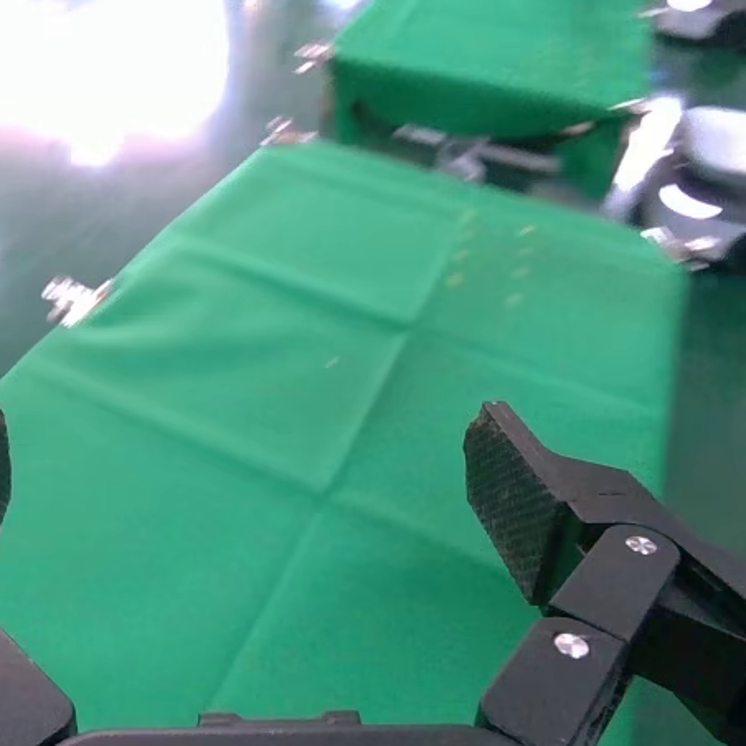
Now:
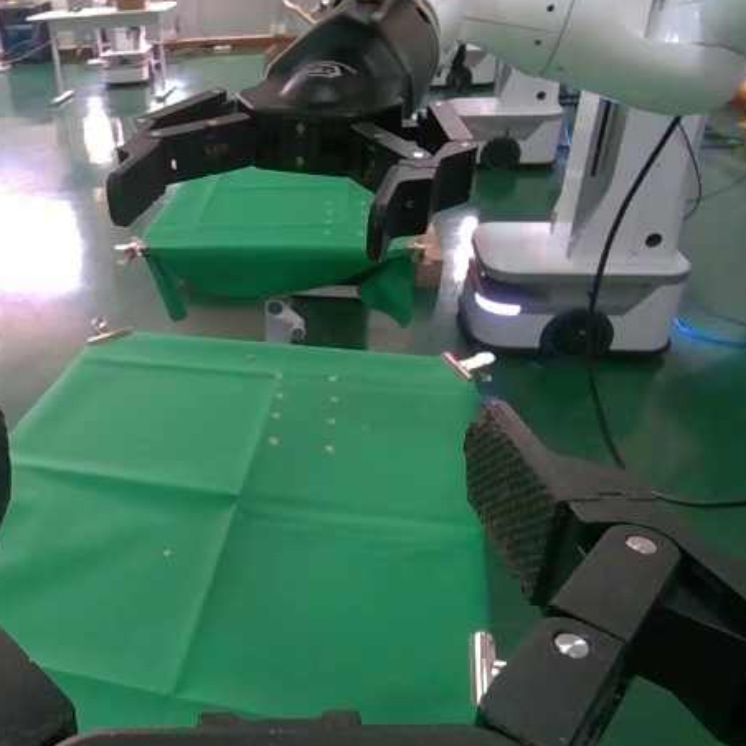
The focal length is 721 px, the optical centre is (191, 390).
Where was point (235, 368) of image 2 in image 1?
[421, 198]
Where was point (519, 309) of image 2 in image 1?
[712, 212]
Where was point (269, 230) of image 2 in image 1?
[473, 60]
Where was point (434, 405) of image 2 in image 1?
[631, 281]
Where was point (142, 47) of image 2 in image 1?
out of view
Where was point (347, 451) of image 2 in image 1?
[532, 306]
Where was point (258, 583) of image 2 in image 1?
[422, 412]
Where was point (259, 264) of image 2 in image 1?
[453, 98]
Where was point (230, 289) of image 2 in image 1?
[412, 120]
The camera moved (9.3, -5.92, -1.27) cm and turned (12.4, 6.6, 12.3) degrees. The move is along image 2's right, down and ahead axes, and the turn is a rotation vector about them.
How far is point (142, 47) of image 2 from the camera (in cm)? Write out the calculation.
In image 1: out of view, so can't triangulate
Depth by eye: about 614.8 cm
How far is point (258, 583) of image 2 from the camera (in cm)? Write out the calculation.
In image 1: (422, 412)
Lens distortion: small
Without the rotation = (422, 412) rotated by (-12.4, -6.6, -12.3) degrees = (354, 526)
Shift in x = 354 - 258 = 96 px
Pixels from centre = 354 - 191 = 163 px
Depth = (focal length * move right - pixels from centre * move ahead) / shift = (721 * 9.3 - 163 * (-1.27)) / 96 = (6705.3 - (-207.01)) / 96 = 6912.31 / 96 = 72.0 cm
